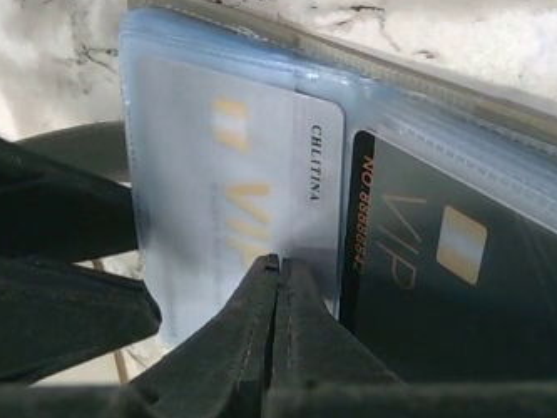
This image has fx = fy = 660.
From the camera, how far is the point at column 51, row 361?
0.152 m.
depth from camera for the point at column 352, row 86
0.119 m.
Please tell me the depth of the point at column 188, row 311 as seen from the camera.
0.182 m.
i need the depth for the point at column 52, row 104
0.241 m.
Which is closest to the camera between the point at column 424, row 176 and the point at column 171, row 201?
The point at column 424, row 176.
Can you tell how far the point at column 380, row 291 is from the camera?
0.122 m.
